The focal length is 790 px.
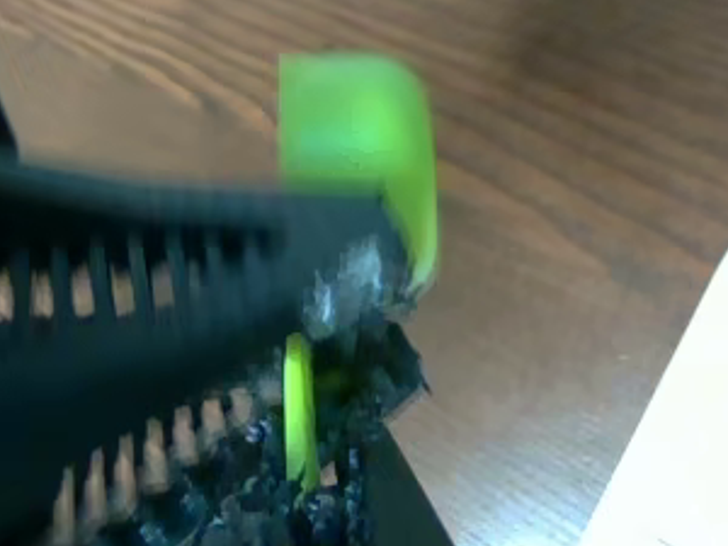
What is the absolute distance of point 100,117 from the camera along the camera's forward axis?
0.438 m

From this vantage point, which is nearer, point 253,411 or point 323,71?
point 253,411

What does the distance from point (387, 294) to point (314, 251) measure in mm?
10

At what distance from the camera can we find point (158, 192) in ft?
0.333

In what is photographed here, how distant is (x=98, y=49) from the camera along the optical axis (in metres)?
0.449

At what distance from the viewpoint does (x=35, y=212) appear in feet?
0.331

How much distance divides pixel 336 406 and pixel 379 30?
0.292 m

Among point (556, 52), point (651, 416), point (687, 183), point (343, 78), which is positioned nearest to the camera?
point (343, 78)

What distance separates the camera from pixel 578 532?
0.970 ft

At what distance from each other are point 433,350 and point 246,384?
240 mm

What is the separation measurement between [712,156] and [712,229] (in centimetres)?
2.7

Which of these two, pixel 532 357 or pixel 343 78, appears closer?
pixel 343 78

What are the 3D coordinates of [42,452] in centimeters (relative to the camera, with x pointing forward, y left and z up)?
(7.4, 3.1, -1.7)

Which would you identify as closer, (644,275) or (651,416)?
(651,416)

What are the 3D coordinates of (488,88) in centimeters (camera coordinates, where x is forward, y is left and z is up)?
(33.7, -5.2, 7.9)

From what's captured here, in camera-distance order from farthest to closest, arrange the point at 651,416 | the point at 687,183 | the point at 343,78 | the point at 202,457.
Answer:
the point at 687,183 → the point at 651,416 → the point at 343,78 → the point at 202,457

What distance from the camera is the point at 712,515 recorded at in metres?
0.258

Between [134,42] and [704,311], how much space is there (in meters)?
0.328

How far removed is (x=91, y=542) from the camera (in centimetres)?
9.1

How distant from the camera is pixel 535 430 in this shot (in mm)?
307

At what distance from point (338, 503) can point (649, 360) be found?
0.772ft

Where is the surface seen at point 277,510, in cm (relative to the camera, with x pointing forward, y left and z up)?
(8.0, 0.9, -2.4)

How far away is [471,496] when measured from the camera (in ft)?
1.029
